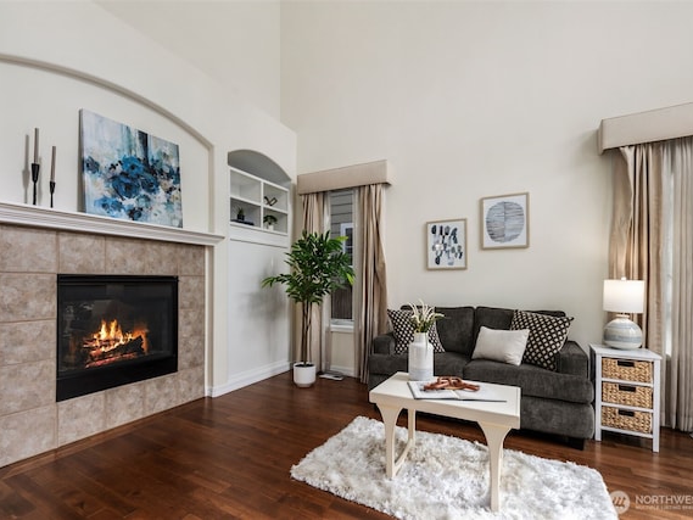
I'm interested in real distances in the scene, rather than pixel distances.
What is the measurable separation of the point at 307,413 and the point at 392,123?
134 inches

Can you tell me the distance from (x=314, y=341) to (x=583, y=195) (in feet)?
10.8

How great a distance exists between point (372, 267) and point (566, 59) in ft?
9.27

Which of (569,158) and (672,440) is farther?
(569,158)

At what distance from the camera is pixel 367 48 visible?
4776 mm

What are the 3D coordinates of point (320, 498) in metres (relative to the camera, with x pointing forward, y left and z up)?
(2.08, 0.15, -1.32)

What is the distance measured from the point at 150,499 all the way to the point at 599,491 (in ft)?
8.25

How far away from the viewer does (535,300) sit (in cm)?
383

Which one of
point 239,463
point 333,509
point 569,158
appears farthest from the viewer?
point 569,158

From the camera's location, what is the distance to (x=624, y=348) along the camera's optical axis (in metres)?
3.07

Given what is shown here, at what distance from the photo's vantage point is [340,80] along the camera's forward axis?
4.95 m

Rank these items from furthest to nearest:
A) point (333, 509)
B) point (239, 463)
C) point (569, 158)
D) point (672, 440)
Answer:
point (569, 158) > point (672, 440) > point (239, 463) > point (333, 509)

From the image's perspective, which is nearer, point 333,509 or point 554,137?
point 333,509

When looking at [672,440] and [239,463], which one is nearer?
[239,463]

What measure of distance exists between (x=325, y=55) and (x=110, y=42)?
9.32 feet

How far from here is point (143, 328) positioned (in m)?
3.25

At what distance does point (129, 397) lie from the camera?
3.08m

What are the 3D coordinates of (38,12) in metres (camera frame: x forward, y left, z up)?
(2.51, 2.14, 1.71)

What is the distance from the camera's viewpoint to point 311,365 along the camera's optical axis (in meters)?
4.28

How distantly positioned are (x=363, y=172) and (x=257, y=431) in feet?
9.81

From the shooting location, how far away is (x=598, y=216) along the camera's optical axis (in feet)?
11.8

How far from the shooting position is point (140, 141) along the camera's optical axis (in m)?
3.20

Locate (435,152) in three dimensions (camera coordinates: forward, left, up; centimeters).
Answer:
(434, -100, 122)
